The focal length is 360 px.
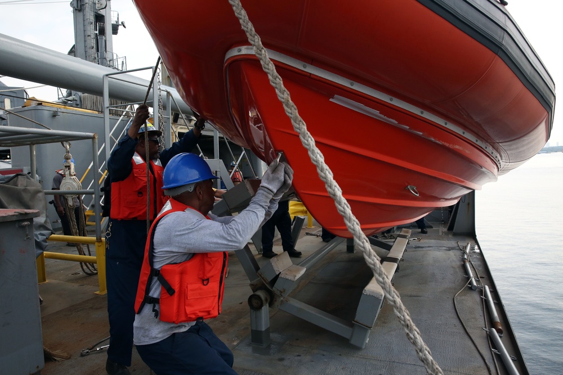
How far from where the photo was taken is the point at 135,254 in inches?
79.0

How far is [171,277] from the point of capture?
50.3 inches

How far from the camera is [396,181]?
235cm

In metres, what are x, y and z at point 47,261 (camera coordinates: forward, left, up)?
(4.54, 2.96, -0.93)

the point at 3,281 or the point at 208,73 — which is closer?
the point at 3,281

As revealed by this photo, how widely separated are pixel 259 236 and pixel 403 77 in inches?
107

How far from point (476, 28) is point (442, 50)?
0.23 metres

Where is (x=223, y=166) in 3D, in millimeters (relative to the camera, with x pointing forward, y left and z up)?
(3744, 600, 217)

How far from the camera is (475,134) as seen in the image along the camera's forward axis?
2.54 metres

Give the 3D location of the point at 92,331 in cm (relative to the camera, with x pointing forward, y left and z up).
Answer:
(247, 130, -99)

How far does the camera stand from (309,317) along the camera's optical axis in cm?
221

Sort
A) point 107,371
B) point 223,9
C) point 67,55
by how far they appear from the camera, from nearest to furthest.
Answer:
point 223,9, point 107,371, point 67,55

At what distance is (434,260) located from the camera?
4.20m

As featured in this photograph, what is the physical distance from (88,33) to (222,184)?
12.3 meters

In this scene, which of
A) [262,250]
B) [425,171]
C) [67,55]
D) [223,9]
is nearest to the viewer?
[223,9]

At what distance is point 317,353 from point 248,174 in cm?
884

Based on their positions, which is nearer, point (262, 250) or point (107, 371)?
point (107, 371)

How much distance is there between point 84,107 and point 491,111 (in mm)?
11078

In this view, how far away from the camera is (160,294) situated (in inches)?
51.8

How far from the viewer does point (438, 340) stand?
226 cm

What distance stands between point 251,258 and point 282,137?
92 centimetres

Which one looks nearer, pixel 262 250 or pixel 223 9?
pixel 223 9

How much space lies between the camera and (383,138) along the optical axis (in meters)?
2.12
